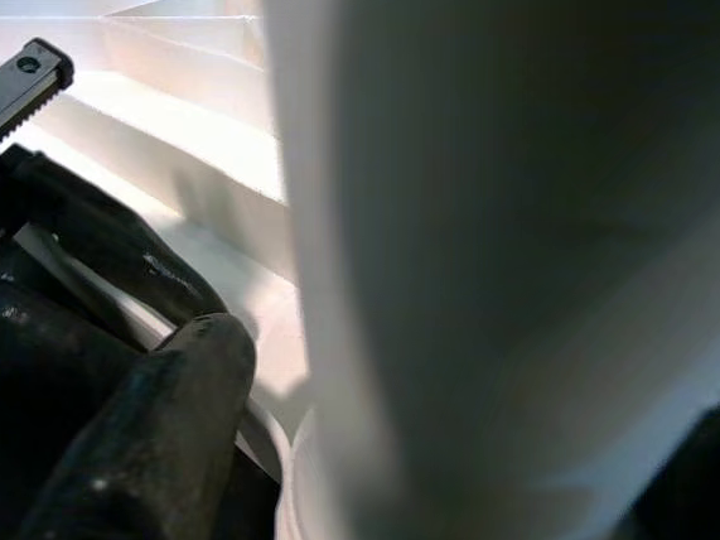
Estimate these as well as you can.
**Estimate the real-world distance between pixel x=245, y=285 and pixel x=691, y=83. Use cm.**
13.5

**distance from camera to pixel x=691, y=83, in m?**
0.070

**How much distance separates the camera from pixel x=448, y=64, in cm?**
8.0

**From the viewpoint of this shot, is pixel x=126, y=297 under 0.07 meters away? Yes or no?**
no

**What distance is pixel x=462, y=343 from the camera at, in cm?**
7.0

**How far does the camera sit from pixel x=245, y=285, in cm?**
17.1

